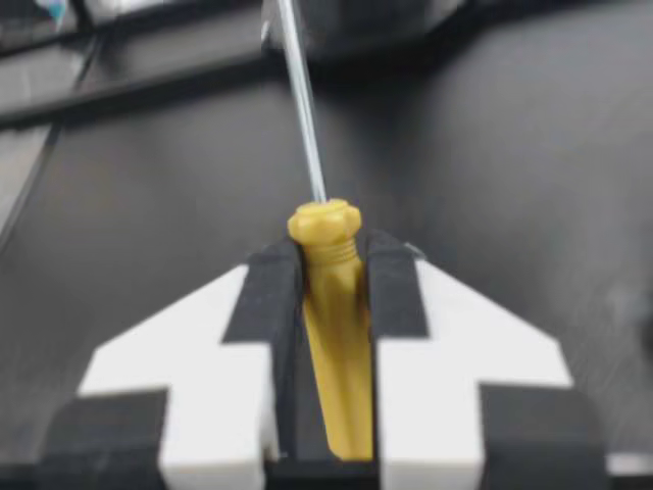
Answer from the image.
Question: Distance from the spot at pixel (532, 16) to the spot at pixel (259, 180)? [millimeters]
Answer: It's about 281 mm.

Question: Give the depth of the spot at pixel (244, 192) relative to the camera. [millimeters]
Answer: The camera is 463 mm from the spot at pixel (244, 192).

Question: Work out how far the spot at pixel (259, 180) is from the camera's viewpoint. [millimeters]
Answer: 471 mm or so.

Question: Can you tell me which is farther away, the spot at pixel (368, 179) or the spot at pixel (532, 16)?
Answer: the spot at pixel (532, 16)

Question: depth from camera for the spot at pixel (105, 132)
[millimeters]
Answer: The camera is 578 mm from the spot at pixel (105, 132).

Question: How far back from the lens is the spot at pixel (648, 276)? [millimeters]
Answer: That's 337 mm.

